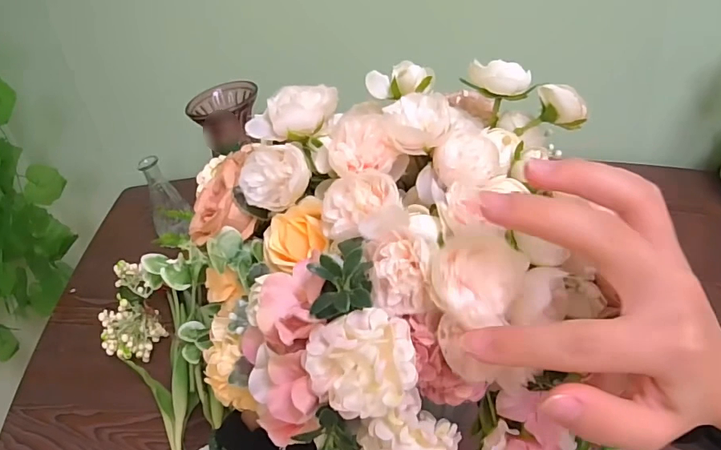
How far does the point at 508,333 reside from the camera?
16.7 cm

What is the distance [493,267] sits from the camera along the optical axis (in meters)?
0.187

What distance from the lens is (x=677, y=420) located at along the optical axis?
151mm

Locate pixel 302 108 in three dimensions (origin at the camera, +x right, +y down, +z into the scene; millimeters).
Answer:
(-29, -59, 242)

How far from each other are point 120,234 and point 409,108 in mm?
742

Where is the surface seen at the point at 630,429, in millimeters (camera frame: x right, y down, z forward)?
(100, 71, 149)

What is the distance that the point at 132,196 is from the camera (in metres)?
0.887

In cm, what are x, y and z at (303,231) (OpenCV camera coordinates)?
(-2.8, 0.3, 24.1)

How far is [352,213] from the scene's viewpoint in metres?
0.219

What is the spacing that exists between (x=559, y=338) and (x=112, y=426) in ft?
1.779

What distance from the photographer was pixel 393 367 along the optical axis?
178 millimetres

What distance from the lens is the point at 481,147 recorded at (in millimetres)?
239

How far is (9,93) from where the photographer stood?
21.37 inches

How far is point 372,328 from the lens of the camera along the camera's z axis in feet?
0.597
